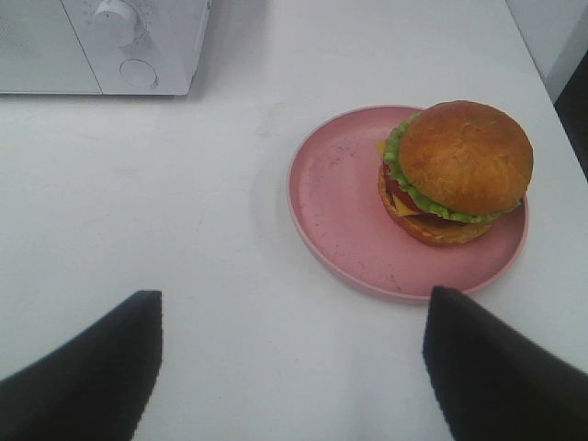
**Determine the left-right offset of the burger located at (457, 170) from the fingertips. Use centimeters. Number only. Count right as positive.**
12.3

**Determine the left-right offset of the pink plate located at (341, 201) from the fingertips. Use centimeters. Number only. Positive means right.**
5.0

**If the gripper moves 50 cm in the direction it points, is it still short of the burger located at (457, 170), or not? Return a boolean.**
False

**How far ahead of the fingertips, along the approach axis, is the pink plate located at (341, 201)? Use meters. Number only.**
0.292

